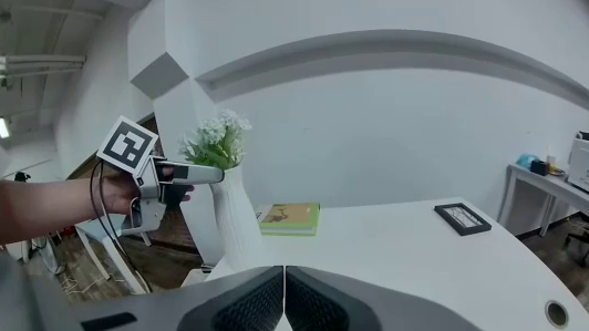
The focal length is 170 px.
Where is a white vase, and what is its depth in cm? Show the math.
Location: (236, 218)
Endpoints: (217, 225), (255, 214)
Size in the image = √((255 − 217)² + (225 − 214)²) = 40 px
Real size ≈ 8.4 cm
Depth = focal length × real size ÷ size in the image = 170 × 8.4 ÷ 40 = 35.7 cm
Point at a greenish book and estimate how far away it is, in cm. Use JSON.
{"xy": [297, 220], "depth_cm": 50.1}
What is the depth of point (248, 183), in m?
1.14
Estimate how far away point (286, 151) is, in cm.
100.2
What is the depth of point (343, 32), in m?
0.60
